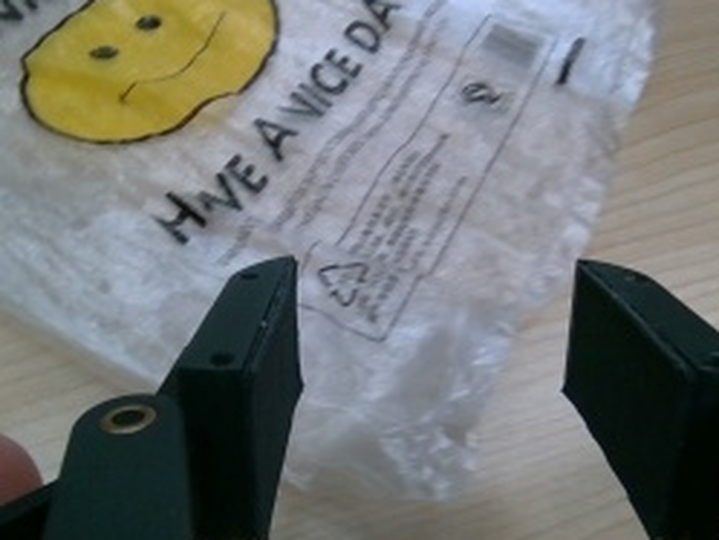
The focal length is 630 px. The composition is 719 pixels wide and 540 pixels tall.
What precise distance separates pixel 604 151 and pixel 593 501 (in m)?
0.10

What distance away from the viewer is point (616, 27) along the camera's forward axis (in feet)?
0.68

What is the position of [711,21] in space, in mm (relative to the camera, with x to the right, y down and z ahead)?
(132, -93, 229)

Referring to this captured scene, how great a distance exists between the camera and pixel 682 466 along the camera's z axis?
71 mm

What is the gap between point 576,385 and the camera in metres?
0.10

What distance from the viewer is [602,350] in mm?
90

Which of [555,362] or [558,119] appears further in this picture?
[558,119]

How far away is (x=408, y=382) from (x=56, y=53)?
152 mm

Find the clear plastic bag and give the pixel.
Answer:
(246,142)

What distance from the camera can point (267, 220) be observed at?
165 millimetres

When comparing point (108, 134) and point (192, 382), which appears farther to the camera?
point (108, 134)

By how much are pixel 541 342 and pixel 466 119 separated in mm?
77

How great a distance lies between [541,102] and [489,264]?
0.223 ft

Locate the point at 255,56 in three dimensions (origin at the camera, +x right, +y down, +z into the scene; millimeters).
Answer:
(-33, -68, 201)

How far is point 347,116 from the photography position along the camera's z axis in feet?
0.62

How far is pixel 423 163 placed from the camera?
179 mm

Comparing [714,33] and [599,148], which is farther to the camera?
[714,33]

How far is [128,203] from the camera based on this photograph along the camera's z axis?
0.17 meters
